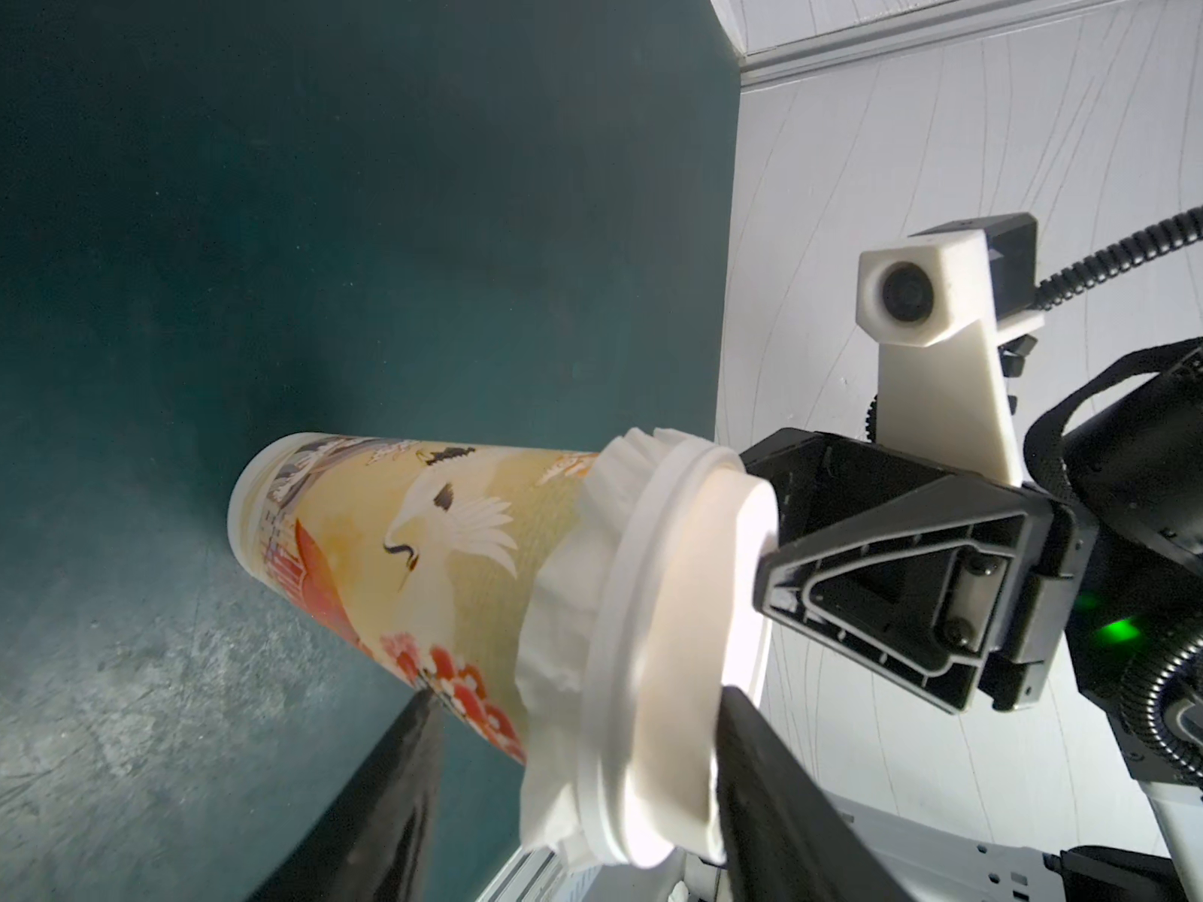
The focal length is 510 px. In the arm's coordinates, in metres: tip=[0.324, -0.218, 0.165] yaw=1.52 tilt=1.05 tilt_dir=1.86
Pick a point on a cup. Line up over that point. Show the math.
Cup: at (404, 537)
Going straight down, the gripper lands at: (487, 686)
Gap right in the picture ≈ 0.008 m (as if seen from straight overhead; perspective puts the point's pixel left of the landing spot)
Gap up in the picture ≈ 0.022 m
Picture right, in the arm's axes = (cos(yaw), sin(yaw)) = (cos(1.52), sin(1.52)) = (0.051, 0.999)
Picture up, in the arm's axes = (-sin(yaw), cos(yaw)) = (-0.999, 0.051)
Move = gap right × picture right + gap up × picture up = 0.008 × (0.051, 0.999) + 0.022 × (-0.999, 0.051) = (-0.022, 0.009) m
New position = tip + move = (0.324, -0.218) + (-0.022, 0.009) = (0.302, -0.209) m
Length of the move = √((-0.022)² + 0.009²) = 0.024 m
Lined up before moving (within 0.02 m)? 0.024 ≥ 0.02, so no
